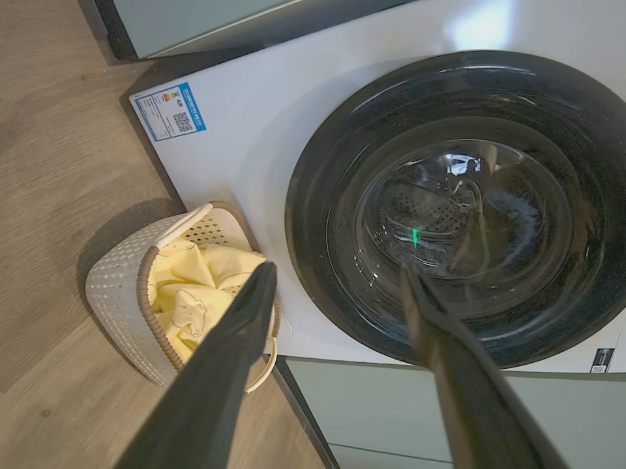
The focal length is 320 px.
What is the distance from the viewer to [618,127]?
29.4cm

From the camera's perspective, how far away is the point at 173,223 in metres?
0.448

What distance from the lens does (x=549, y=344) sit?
1.454 ft

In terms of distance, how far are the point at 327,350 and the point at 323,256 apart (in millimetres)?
284

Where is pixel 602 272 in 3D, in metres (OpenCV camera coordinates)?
(0.375, 0.050, 0.377)

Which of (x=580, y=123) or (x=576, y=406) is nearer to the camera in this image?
(x=580, y=123)

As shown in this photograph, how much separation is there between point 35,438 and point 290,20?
588 millimetres

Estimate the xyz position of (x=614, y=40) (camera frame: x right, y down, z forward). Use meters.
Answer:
(0.296, -0.192, 0.272)

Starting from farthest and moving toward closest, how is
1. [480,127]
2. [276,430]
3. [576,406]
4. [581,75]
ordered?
[276,430] → [576,406] → [480,127] → [581,75]

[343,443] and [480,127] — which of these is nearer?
[480,127]

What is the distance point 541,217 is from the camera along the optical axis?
1.323 feet

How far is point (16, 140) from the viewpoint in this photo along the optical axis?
0.416 m

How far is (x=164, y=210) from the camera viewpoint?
0.599 meters

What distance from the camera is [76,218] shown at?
1.542ft

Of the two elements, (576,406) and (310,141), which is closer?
(310,141)

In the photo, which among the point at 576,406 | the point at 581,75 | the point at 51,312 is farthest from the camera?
the point at 576,406

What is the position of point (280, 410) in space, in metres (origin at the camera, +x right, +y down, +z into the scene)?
(-0.088, 0.486, 0.892)

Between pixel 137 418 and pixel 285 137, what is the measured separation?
0.490 metres

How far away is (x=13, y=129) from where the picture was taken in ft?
1.360

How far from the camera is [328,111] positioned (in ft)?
1.341

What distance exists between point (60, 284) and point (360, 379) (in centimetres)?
57.6

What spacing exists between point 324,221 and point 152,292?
26.1 cm

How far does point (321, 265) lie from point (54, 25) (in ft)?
1.729
